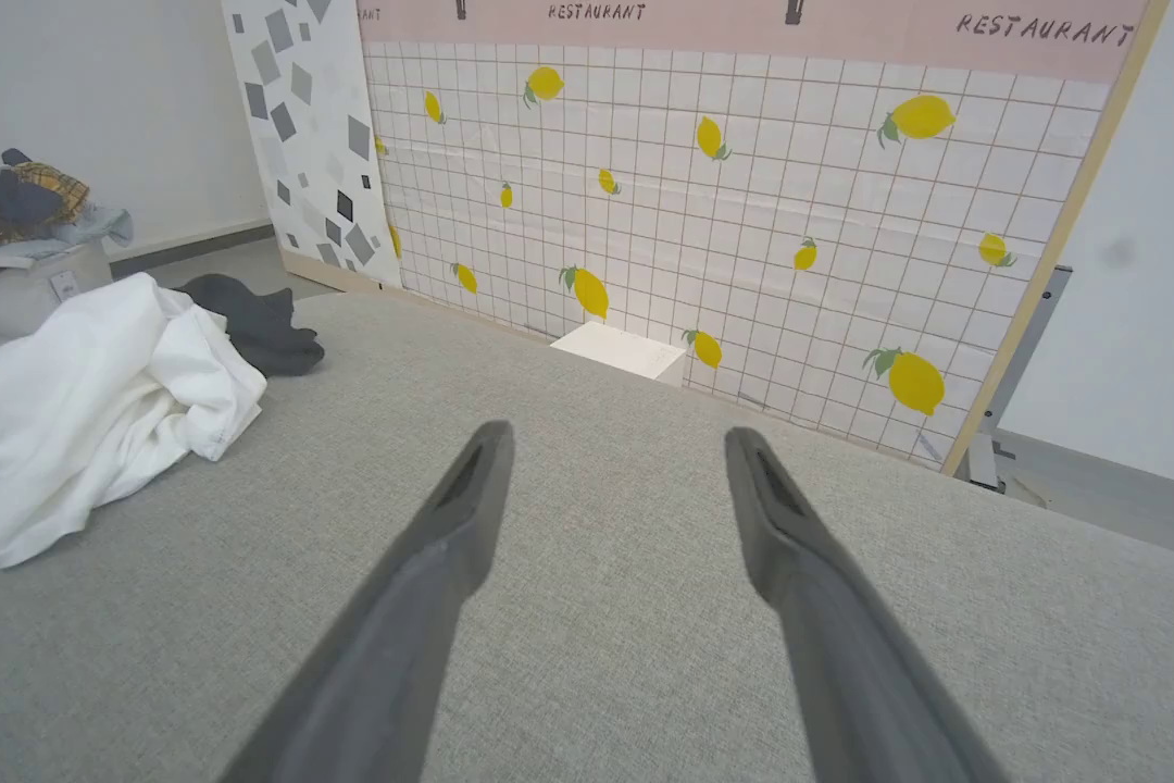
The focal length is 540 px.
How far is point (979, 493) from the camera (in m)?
0.36
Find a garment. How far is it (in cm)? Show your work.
Location: (97, 413)
Edge pixels: (46, 319), (137, 491)
Apparent size = √((137 - 46)² + (491 - 319)²) = 195 px
Actual size ≈ 12.1 cm
Distance = focal length · actual size / apparent size = 540 · 12.1 / 195 = 33.5 cm
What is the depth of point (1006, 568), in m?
0.30
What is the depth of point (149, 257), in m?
1.67
